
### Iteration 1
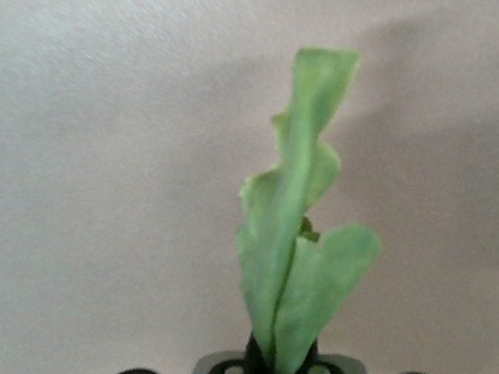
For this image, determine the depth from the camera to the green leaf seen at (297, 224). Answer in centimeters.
Looks like 13.0 centimeters.


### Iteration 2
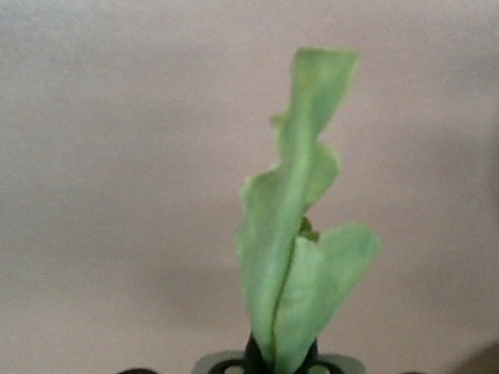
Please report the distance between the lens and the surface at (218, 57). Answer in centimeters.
That's 24.4 centimeters.

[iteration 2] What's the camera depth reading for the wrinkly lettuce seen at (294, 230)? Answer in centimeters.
Depth: 12.4 centimeters.


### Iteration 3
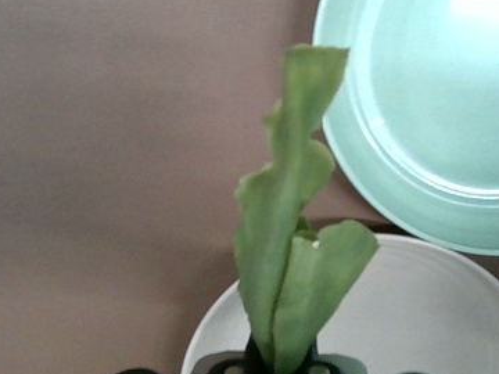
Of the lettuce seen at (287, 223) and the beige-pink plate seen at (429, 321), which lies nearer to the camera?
The lettuce is closer to the camera.

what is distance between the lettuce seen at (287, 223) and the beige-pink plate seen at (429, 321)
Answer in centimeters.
My estimate is 20.9 centimeters.


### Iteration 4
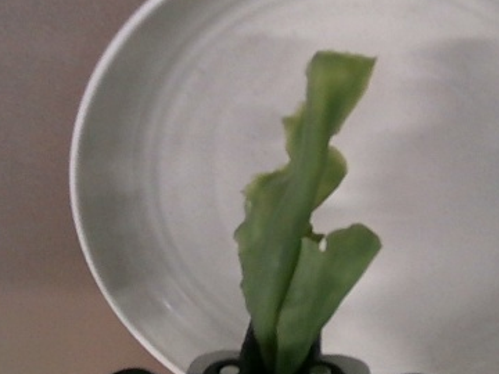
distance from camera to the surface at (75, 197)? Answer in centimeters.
Roughly 19.1 centimeters from the viewpoint.

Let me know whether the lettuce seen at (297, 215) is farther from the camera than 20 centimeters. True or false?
false

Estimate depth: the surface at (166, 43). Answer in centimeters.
Around 16.8 centimeters.

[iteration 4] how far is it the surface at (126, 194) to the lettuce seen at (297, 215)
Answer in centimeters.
That's roughly 8.4 centimeters.

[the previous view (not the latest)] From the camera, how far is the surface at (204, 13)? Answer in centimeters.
About 26.1 centimeters from the camera.


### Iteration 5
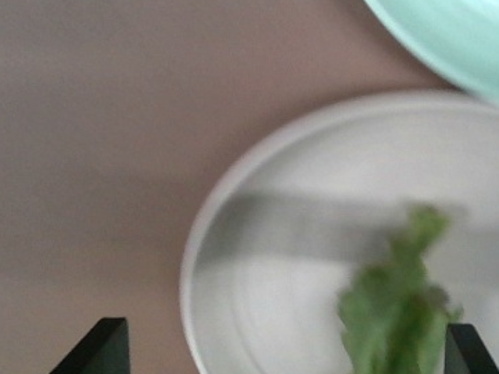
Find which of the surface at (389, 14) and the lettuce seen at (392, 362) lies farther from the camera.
My answer is the lettuce seen at (392, 362).

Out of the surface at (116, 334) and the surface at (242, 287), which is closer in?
Should be the surface at (116, 334).

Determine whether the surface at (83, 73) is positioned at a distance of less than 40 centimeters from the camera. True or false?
true

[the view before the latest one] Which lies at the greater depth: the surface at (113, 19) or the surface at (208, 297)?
The surface at (208, 297), I'd say.

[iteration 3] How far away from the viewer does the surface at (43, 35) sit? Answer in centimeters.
Its depth is about 27.1 centimeters.

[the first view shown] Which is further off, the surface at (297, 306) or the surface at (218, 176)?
The surface at (218, 176) sits farther back.

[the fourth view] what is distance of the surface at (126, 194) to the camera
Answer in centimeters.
The depth is 20.0 centimeters.

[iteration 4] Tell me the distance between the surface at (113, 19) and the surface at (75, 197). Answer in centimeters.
I get 6.1 centimeters.

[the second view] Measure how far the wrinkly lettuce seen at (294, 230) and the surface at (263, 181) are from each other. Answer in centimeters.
About 1.4 centimeters.

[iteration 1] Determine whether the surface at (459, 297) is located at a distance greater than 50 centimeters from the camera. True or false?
false

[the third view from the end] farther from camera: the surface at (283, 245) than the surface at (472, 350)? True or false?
false

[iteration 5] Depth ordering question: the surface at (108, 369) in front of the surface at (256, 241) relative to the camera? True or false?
true

